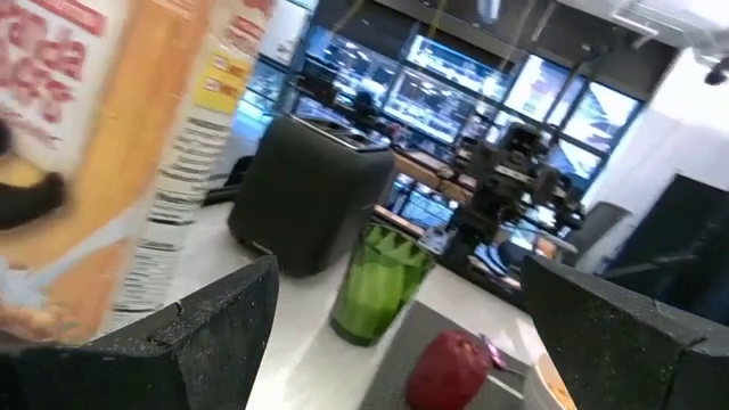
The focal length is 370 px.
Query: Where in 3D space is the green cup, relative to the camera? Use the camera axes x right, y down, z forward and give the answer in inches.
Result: (0.9, 2.2, 14.6)
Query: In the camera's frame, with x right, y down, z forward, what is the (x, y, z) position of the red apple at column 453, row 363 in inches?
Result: (3.0, 5.4, 12.7)
